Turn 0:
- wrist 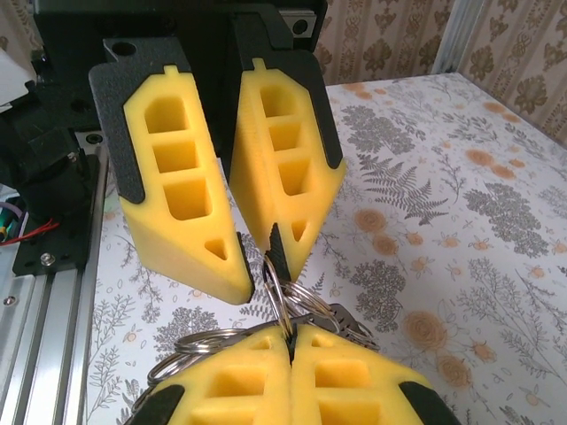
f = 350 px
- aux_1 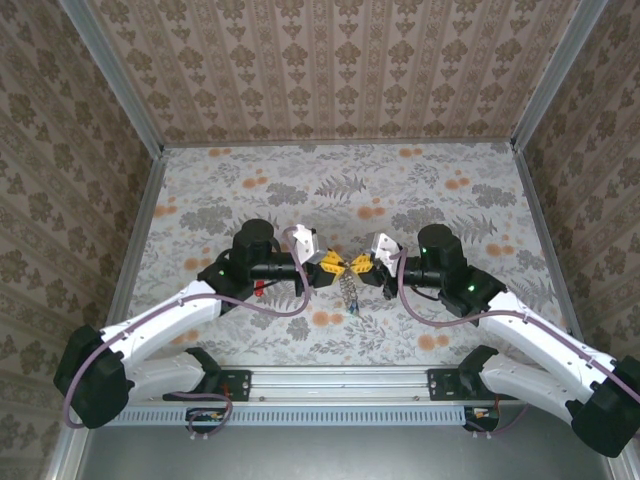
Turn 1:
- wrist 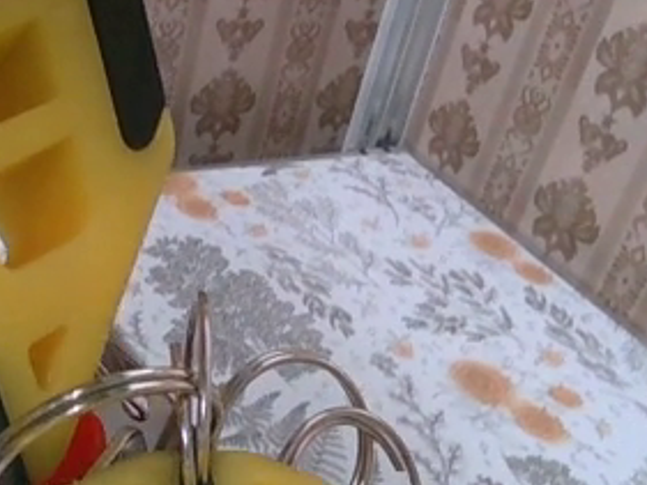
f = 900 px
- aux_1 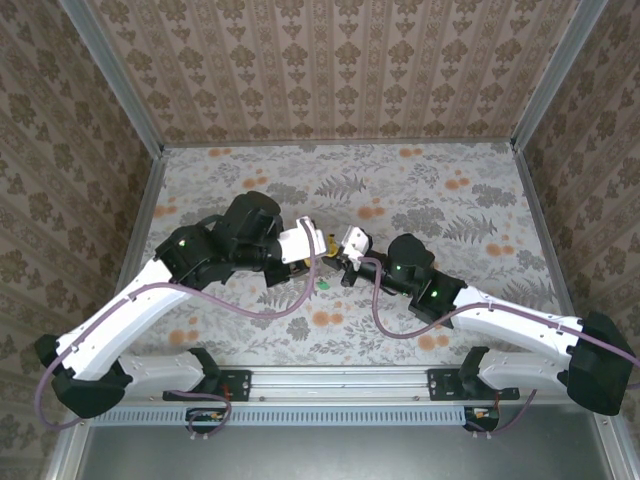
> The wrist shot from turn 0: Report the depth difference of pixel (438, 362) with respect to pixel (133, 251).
-7.8 cm
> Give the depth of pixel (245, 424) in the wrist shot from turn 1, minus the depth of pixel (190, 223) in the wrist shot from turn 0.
42.7 cm
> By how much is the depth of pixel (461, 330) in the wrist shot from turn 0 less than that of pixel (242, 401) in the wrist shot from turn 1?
19.4 cm
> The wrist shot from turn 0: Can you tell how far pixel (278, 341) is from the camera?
8.0 cm
